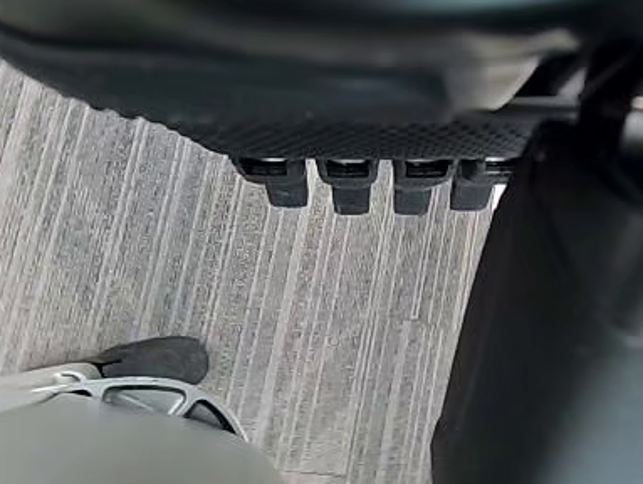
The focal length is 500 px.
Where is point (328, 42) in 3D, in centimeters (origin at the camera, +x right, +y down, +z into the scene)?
(0.1, -1.9, 5.0)

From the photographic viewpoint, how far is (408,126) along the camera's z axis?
72 millimetres

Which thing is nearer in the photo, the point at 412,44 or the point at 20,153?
the point at 412,44

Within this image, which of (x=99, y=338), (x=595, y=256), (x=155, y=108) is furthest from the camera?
(x=99, y=338)

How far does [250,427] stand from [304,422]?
6.6 cm

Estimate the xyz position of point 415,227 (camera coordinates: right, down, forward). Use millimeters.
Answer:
(137, -21, 705)

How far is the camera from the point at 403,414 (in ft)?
2.169

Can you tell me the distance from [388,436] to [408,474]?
0.062 m

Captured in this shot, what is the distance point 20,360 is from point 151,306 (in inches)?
5.29

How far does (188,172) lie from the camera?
622 mm

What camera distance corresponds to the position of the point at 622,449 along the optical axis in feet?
0.142

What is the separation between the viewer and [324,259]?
25.91 inches

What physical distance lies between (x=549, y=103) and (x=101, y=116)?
61.7 cm

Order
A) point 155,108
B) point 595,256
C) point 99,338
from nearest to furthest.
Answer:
1. point 595,256
2. point 155,108
3. point 99,338

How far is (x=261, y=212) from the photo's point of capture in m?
0.642

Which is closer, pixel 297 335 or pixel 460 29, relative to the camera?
pixel 460 29

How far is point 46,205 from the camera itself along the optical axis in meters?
0.573

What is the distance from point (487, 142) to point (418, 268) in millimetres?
634

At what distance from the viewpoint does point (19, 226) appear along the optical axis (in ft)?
1.848

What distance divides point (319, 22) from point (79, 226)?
591 mm

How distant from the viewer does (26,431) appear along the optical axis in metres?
0.130

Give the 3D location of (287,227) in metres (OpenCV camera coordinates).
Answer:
(-0.039, -0.018, 0.649)

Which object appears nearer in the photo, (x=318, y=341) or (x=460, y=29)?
(x=460, y=29)
